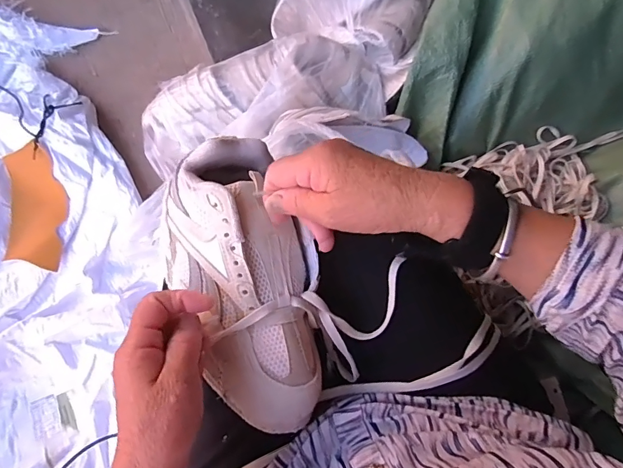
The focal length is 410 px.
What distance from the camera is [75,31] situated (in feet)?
2.828

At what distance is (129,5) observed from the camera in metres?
0.919

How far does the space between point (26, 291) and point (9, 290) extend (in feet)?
0.083

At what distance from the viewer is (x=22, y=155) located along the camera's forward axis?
0.750 m

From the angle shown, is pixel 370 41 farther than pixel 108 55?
No

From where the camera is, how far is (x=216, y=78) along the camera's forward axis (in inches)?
27.98

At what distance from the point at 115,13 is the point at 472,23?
2.491ft

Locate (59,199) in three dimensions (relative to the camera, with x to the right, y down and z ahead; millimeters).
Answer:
(-471, -65, 764)

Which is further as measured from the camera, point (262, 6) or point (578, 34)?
point (262, 6)

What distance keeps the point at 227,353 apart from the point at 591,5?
0.716 m

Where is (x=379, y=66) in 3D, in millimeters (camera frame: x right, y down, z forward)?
(118, -291, 713)

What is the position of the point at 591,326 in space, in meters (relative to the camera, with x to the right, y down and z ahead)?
(0.182, 0.060, 0.270)

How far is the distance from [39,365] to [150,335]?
0.588 m

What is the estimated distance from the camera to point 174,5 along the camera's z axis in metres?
0.918

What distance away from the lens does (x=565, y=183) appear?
0.678 meters

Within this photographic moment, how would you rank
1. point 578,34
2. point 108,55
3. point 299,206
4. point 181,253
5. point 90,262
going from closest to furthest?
point 299,206 < point 181,253 < point 578,34 < point 90,262 < point 108,55

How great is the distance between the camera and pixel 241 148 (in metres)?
0.356

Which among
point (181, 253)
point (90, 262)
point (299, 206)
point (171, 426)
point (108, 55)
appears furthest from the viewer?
point (108, 55)

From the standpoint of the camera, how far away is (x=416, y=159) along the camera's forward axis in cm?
67.9

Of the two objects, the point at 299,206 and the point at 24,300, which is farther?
the point at 24,300

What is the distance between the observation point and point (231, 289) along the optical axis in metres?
0.325

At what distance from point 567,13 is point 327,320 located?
24.22 inches

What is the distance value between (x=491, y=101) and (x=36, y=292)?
857 millimetres
